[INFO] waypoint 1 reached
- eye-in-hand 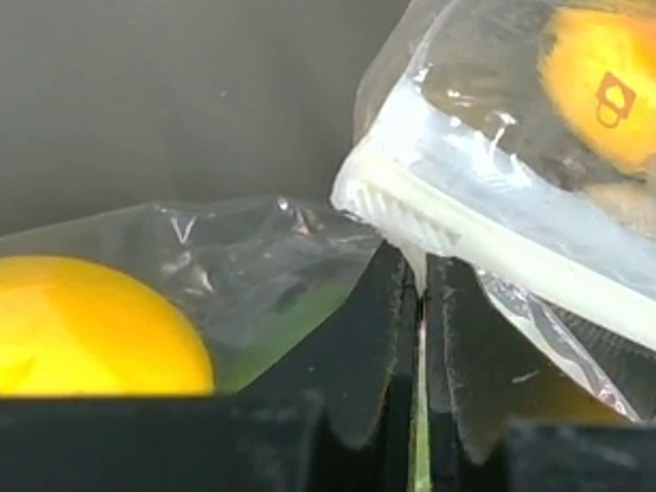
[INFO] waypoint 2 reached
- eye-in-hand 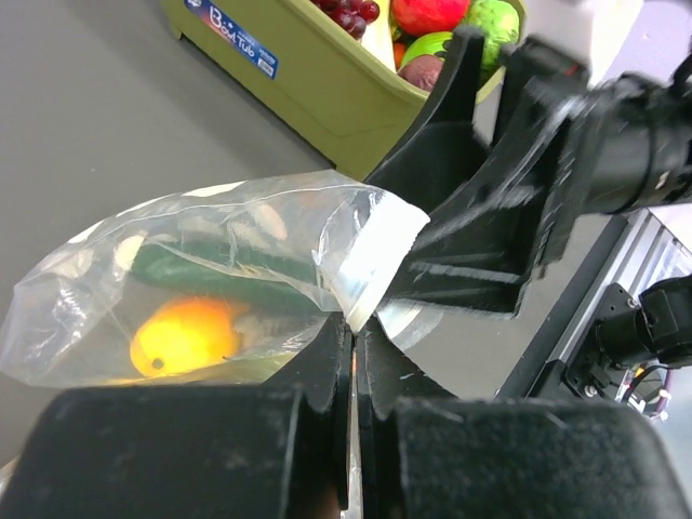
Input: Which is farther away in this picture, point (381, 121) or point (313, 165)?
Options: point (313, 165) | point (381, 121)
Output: point (313, 165)
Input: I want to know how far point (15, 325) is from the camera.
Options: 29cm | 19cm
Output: 29cm
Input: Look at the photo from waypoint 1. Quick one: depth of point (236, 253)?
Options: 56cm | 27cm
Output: 27cm
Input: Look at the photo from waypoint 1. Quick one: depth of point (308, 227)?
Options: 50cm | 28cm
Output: 28cm
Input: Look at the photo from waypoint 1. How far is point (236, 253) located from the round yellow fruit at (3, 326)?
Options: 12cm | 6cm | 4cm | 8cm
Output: 8cm
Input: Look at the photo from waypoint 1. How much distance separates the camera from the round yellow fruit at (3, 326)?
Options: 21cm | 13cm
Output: 21cm
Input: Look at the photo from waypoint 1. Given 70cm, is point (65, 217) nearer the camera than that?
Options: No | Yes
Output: Yes
